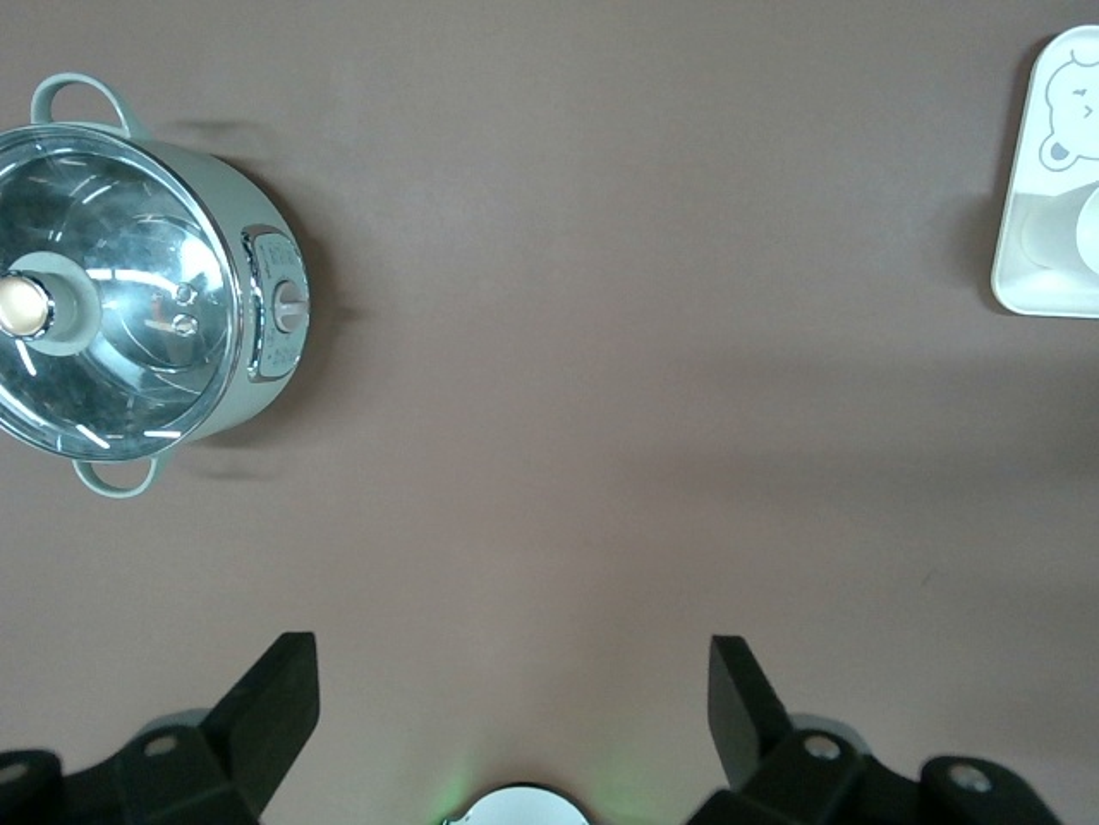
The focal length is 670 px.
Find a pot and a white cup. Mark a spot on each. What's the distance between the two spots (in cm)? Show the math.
Pot: pixel (155, 291), depth ≈ 53.2 cm
White cup: pixel (1062, 222), depth ≈ 49.4 cm
Difference in the image plane ≈ 70.3 cm
Depth difference = 53.2 - 49.4 = 3.8 cm
Distance = sqrt(difference in the image plane^2 + depth difference^2) = sqrt(70.3^2 + 3.8^2) = 70.4 cm
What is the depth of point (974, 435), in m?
0.594
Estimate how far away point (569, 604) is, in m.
0.654
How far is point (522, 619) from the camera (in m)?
0.661
